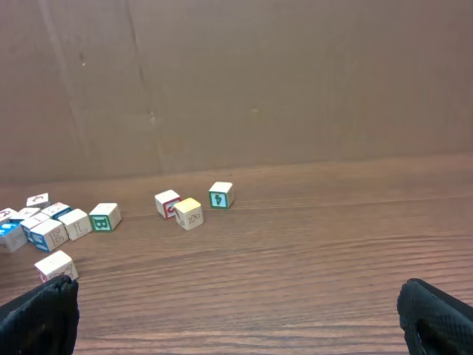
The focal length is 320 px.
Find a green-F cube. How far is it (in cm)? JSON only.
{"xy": [222, 190], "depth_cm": 48.4}
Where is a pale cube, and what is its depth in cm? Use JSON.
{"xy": [55, 266], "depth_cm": 35.7}
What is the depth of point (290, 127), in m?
0.612
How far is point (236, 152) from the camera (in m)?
0.633
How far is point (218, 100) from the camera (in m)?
0.585
